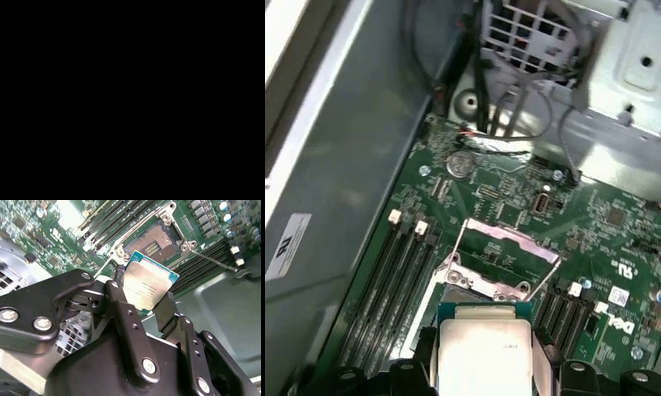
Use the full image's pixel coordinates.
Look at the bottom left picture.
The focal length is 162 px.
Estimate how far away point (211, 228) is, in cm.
19.7
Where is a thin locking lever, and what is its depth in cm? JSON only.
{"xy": [212, 260], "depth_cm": 22.1}
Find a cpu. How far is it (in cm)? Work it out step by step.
Pixel: (150, 284)
Opposite edges: (124, 272), (164, 295)
Span in the image = sqrt((164 - 124)^2 + (295 - 272)^2) = 46 px
Physical span: about 4.3 cm
Depth = focal length * physical span / span in the image = 162 * 4.3 / 46 = 15.1 cm
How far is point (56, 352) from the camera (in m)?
0.064
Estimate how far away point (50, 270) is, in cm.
23.9
